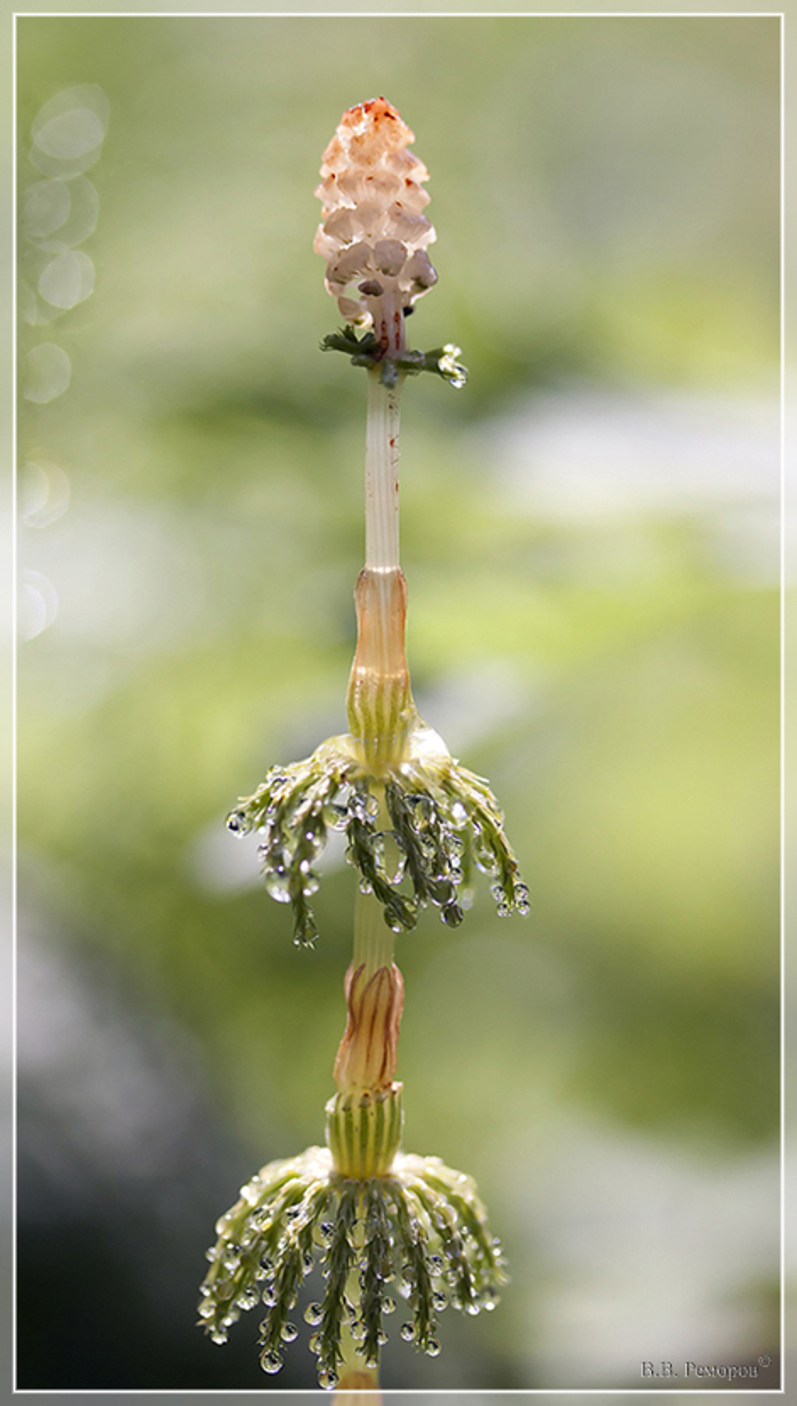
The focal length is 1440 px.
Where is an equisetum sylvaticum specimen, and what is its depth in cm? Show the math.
Location: (393, 860)
Opposite edges: (352, 1388), (383, 98)
Span in the image = √((383 − 352)² + (1388 − 98)²) = 1290 px
Actual span ≈ 11.0 cm
Distance from the camera = focal length × actual span / span in the image = 1440 × 11.0 / 1290 = 12.3 cm
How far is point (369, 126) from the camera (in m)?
0.116
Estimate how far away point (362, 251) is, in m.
0.117
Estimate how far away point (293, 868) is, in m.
0.114
